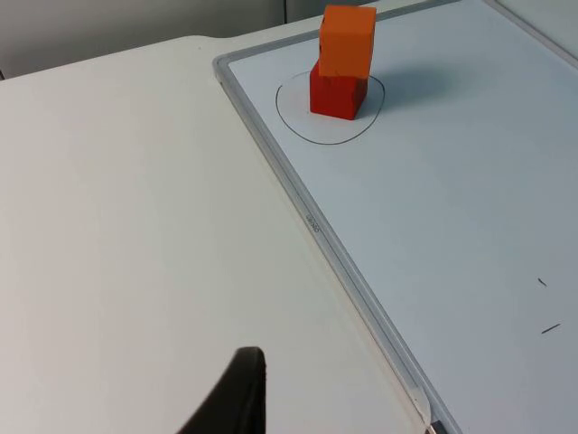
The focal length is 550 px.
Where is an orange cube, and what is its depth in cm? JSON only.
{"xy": [348, 26], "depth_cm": 52.9}
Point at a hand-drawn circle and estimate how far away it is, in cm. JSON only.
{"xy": [316, 128], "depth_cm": 59.3}
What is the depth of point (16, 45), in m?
0.720
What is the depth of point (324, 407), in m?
0.397
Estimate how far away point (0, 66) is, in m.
0.730
